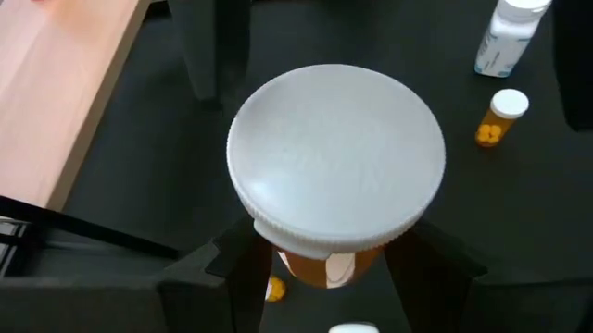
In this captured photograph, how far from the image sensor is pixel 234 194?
1.123ft

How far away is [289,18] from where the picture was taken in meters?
0.44

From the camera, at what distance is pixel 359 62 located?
382 millimetres

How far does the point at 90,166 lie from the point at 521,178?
513 mm

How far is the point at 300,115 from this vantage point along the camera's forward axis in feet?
0.22

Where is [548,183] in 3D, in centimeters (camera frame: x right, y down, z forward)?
(23.2, 1.3, 27.5)

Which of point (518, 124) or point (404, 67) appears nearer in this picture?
point (518, 124)

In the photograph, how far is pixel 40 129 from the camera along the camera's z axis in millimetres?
235

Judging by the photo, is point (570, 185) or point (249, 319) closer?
point (249, 319)

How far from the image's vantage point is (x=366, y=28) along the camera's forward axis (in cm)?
40.3

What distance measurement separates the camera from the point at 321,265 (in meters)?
0.07

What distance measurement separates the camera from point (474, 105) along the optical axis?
32.2 centimetres

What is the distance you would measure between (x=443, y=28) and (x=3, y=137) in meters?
0.47

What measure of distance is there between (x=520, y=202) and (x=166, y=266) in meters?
0.36

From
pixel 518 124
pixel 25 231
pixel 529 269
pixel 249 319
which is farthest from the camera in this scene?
pixel 25 231

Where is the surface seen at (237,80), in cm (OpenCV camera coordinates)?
(-1.2, -1.8, 5.9)

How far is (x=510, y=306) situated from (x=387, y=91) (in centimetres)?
4.8

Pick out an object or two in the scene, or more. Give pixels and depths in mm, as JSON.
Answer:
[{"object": "cap", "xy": [335, 166], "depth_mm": 61}]
